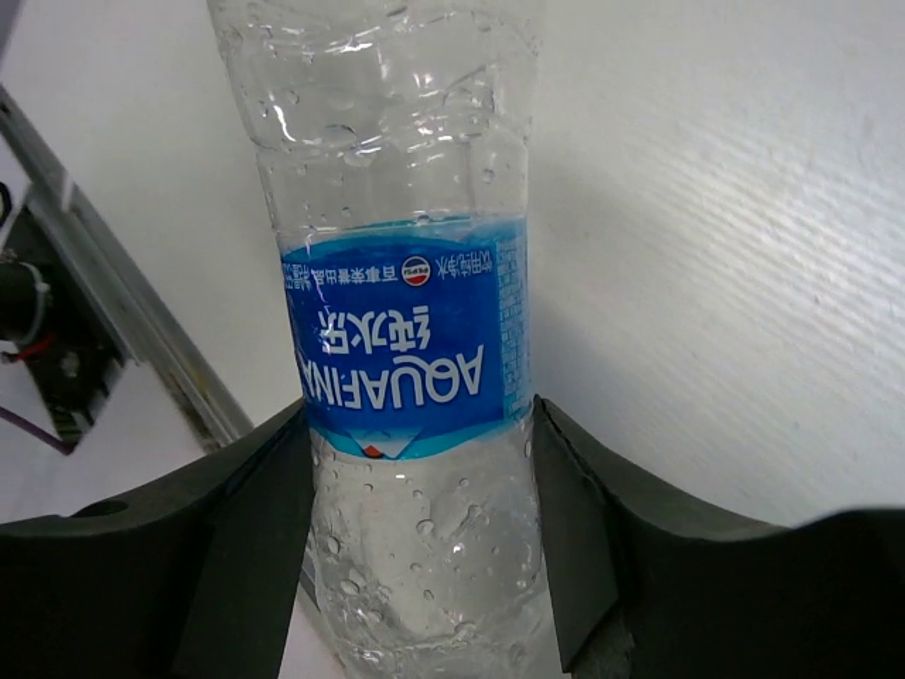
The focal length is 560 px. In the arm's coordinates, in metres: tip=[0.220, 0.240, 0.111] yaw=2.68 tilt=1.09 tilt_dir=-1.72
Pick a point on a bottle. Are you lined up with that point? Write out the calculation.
Bottle: pixel (385, 109)
Where the gripper would land if lowered vertically: (556, 411)
Error right in the image ≈ 0.006 m, after correcting for the viewing angle (in raw pixels, the point is left of the landing spot)
Error up in the image ≈ 0.070 m
Image right, in the arm's axes = (cos(yaw), sin(yaw)) = (cos(2.68), sin(2.68)) = (-0.895, 0.445)
Image up, in the arm's axes = (-sin(yaw), cos(yaw)) = (-0.445, -0.895)
Move = error right * image right + error up * image up = 0.006 * (-0.895, 0.445) + 0.070 * (-0.445, -0.895) = (-0.037, -0.060) m
New position = tip + move = (0.220, 0.240) + (-0.037, -0.060) = (0.183, 0.180) m
Length of the move = sqrt((-0.037)^2 + (-0.060)^2) = 0.070 m
Lined up (within 0.02 m)? 0.070 >= 0.02, so no
